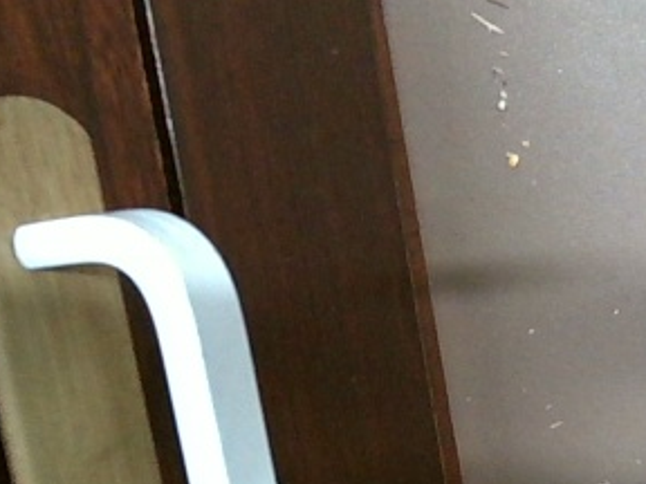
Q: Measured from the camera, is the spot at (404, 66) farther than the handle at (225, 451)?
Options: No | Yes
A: Yes
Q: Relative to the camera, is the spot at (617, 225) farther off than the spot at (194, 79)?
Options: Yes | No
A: Yes
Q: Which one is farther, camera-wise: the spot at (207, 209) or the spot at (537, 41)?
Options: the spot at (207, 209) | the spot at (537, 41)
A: the spot at (537, 41)
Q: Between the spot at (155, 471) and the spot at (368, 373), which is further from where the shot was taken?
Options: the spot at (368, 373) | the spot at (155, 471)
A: the spot at (368, 373)
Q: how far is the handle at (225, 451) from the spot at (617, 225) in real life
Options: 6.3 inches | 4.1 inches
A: 6.3 inches
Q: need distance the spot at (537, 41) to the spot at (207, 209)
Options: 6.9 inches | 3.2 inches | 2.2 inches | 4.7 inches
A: 4.7 inches
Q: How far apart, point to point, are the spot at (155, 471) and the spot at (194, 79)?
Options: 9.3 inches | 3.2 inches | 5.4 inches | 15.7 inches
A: 3.2 inches
